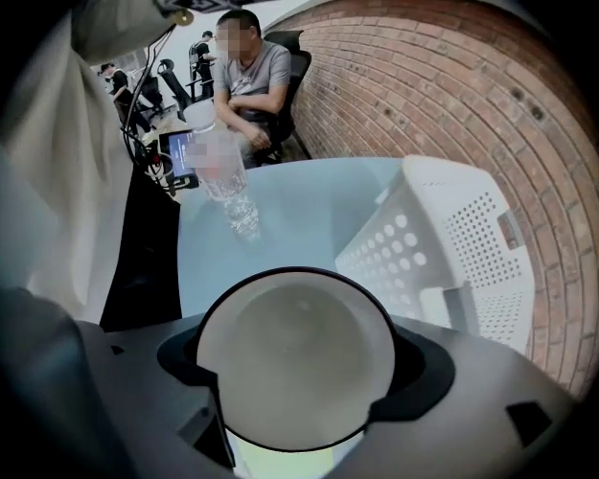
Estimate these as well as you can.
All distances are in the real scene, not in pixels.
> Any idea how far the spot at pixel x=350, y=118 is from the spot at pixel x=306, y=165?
26.7 in.
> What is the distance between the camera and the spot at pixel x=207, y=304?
9.7 in.
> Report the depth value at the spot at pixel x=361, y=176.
14.9 in.
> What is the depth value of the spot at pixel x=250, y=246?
11.4 in.
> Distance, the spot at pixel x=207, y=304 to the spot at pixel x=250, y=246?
5.8 in.
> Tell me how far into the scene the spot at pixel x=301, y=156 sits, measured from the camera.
58.0 in.
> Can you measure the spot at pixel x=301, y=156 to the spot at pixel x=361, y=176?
52.4 in.
